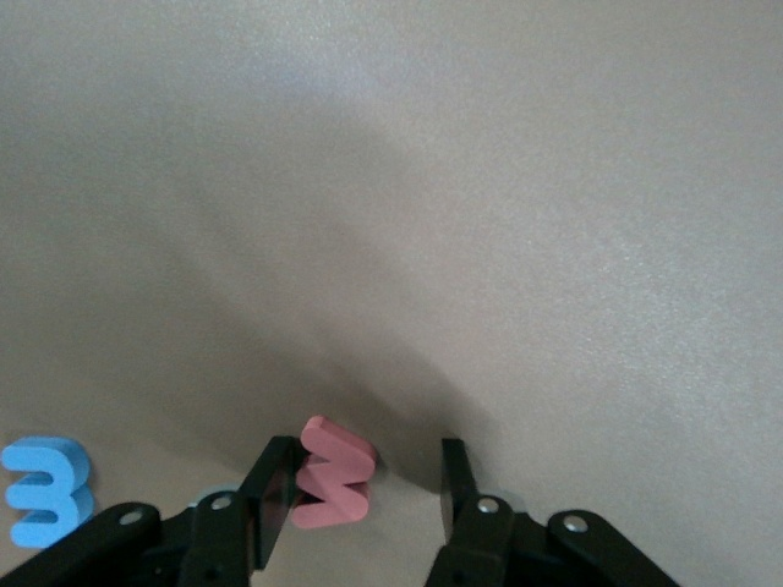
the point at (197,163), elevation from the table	0.000 m.
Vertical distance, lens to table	0.141 m.
